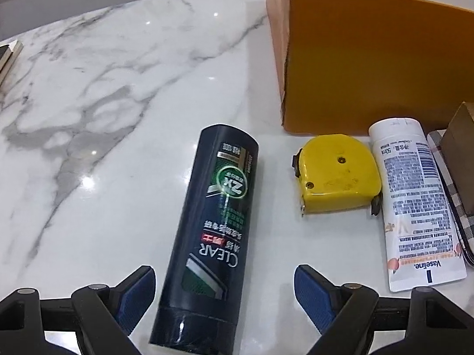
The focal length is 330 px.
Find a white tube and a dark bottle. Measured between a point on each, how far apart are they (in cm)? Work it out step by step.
White tube: pixel (414, 210), depth ≈ 17.3 cm
Dark bottle: pixel (210, 234), depth ≈ 16.2 cm
Gap in the image plane ≈ 12.1 cm
Depth gap = 17.3 - 16.2 = 1.1 cm
Distance = sqrt(gap in the image plane^2 + depth gap^2) = sqrt(12.1^2 + 1.1^2) = 12.1 cm
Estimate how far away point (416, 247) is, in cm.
16.8
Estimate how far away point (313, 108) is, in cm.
20.4
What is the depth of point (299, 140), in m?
0.228
